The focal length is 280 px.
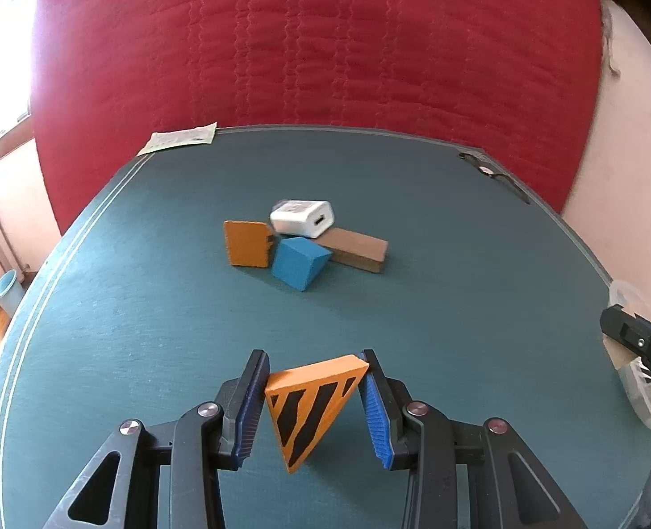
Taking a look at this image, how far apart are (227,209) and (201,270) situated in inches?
3.52

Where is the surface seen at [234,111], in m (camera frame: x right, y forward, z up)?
(-0.187, 0.495, 0.325)

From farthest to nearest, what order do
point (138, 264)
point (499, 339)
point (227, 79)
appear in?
point (227, 79)
point (138, 264)
point (499, 339)

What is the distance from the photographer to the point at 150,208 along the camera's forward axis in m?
0.259

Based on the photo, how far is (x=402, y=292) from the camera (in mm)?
199

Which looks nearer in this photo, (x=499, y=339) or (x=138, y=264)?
(x=499, y=339)

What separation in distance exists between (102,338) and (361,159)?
0.389 meters

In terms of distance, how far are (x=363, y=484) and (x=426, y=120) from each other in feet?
2.186

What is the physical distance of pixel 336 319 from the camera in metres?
0.175

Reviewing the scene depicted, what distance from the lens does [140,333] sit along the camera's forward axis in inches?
5.84

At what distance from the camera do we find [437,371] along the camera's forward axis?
0.498 ft

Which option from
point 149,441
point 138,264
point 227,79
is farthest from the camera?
point 227,79

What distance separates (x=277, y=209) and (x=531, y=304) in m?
0.246

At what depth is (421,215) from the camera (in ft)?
0.942

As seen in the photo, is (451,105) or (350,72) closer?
(350,72)

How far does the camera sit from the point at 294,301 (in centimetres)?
18.4

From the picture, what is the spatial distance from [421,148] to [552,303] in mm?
390

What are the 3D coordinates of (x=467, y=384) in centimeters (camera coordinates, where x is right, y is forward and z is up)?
(9.0, 14.5, -7.3)

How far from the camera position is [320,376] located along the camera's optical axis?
9.2 cm

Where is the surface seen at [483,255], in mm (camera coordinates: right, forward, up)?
(161, 248, 12)

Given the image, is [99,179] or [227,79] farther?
[99,179]

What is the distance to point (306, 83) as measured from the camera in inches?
18.91

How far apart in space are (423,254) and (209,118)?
0.518 metres
